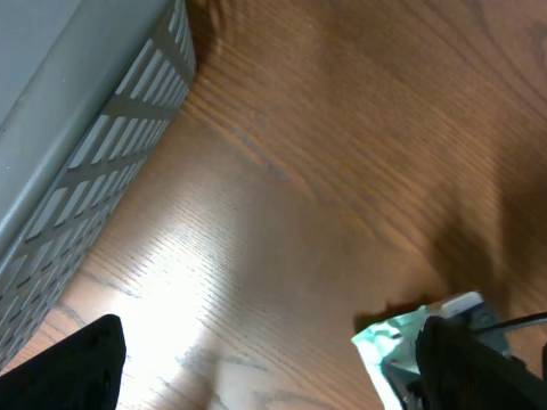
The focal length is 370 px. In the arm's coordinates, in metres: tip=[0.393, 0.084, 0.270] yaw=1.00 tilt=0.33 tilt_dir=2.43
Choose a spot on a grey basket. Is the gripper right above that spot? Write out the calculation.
Grey basket: pixel (95, 91)
Where the gripper would land: (253, 201)
Error right in the picture ~ -0.052 m
Error up in the picture ~ 0.065 m
Picture right, in the arm's axes = (cos(yaw), sin(yaw)) = (cos(1.00), sin(1.00)) = (0.540, 0.841)
Picture up, in the arm's axes = (-sin(yaw), cos(yaw)) = (-0.841, 0.540)
Move = error right * picture right + error up * picture up = -0.052 * (0.540, 0.841) + 0.065 * (-0.841, 0.540) = (-0.083, -0.009) m
New position = tip + move = (0.393, 0.084) + (-0.083, -0.009) = (0.310, 0.075) m
Length of the move = sqrt((-0.083)**2 + (-0.009)**2) = 0.083 m
Lined up (within 0.02 m)? 0.083 >= 0.02, so no
